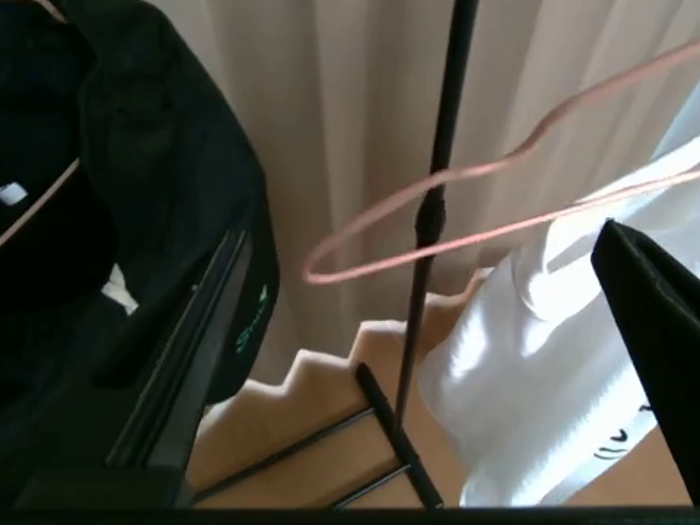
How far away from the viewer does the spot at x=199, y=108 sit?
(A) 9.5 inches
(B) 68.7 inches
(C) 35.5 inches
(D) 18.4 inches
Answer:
(D)
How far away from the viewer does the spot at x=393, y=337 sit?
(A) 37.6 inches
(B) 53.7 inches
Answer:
(B)
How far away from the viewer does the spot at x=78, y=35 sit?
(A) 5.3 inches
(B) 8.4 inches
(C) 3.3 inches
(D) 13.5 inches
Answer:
(D)
